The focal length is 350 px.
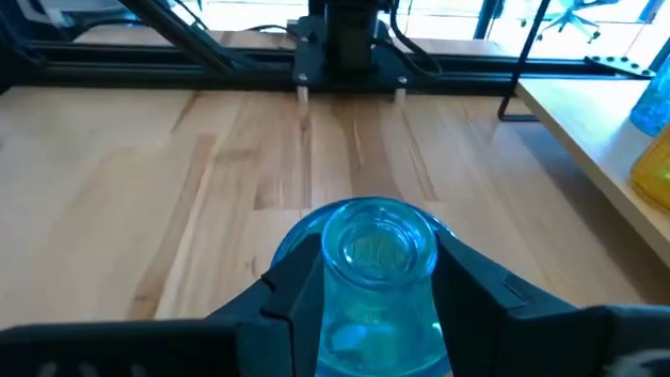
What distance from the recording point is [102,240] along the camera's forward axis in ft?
0.763

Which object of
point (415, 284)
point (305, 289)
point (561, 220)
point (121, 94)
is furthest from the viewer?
point (121, 94)

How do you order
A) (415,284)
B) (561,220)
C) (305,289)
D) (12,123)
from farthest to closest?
(12,123) → (561,220) → (415,284) → (305,289)

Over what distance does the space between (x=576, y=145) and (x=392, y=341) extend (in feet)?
0.806

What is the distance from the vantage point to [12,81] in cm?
36.6

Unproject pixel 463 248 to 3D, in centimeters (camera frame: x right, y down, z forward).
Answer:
(3.4, 1.6, 8.9)

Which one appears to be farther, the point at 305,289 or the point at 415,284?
the point at 415,284

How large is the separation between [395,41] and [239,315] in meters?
0.437

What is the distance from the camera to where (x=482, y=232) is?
25.1cm

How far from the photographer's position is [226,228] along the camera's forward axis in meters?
0.245

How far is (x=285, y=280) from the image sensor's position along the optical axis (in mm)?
73

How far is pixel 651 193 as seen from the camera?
215mm

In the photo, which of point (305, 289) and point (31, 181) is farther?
point (31, 181)

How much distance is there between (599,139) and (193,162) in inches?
13.02

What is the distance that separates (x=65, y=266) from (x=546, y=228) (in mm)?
332

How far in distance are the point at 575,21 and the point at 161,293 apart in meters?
3.496

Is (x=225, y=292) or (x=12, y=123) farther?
(x=12, y=123)

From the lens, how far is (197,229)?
24.3cm

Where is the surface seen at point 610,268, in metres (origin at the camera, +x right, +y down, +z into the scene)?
(0.190, 0.055, 0.231)

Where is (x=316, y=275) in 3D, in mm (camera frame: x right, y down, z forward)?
(-4, 21, 83)

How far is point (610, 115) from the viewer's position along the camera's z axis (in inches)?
11.58

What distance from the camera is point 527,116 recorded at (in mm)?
368

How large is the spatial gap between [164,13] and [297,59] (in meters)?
0.137
